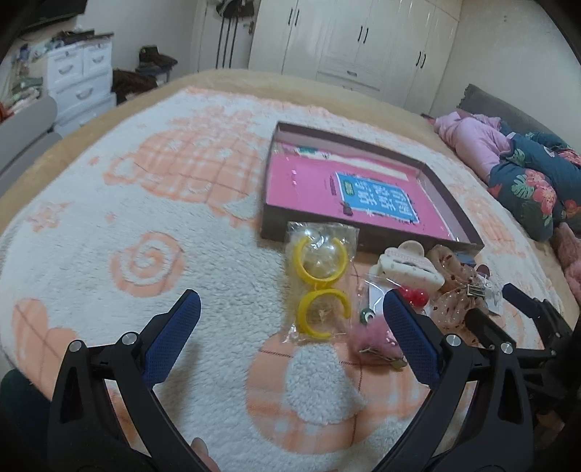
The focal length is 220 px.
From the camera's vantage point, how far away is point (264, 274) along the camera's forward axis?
0.572ft

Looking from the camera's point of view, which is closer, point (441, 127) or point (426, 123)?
point (441, 127)

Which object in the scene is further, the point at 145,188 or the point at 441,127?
the point at 441,127

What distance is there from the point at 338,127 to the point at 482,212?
416 mm

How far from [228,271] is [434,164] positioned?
596 mm

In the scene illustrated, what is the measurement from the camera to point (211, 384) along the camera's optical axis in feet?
0.35

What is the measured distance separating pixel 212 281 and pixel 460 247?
0.897 ft

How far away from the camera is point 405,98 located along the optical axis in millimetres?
2208

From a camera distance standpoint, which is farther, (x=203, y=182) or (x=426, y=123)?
(x=426, y=123)

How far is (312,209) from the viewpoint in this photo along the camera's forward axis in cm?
24.9

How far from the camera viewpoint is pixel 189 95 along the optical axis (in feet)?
1.70

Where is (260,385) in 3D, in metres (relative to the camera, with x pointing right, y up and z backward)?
(-0.018, -0.095, -0.113)

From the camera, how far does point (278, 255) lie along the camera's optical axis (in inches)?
7.58

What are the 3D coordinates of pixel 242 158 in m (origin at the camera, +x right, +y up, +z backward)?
(-0.068, 0.103, -0.298)

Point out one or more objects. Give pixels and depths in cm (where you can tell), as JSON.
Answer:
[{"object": "white blanket", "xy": [145, 218], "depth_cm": 18.5}, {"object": "bagged yellow rings", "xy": [320, 280]}]

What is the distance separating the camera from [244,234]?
202 mm

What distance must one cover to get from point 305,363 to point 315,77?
2.78 metres

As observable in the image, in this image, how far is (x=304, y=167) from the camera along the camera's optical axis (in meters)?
0.31
